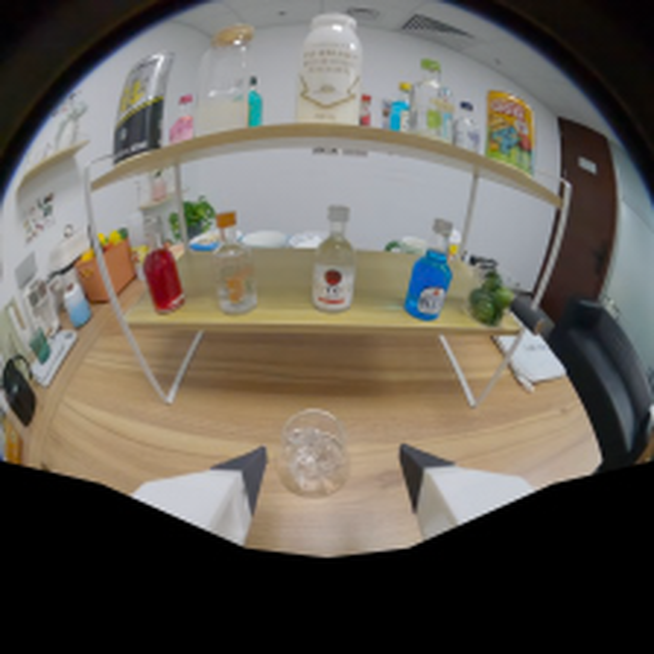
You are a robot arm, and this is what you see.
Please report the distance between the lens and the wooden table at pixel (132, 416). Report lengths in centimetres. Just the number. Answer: 29.4
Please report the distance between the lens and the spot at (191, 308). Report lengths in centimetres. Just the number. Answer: 24.9
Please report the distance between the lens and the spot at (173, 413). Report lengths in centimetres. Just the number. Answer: 31.4
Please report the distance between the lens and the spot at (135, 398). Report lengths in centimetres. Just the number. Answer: 32.0
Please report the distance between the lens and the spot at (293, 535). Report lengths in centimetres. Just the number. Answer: 20.4
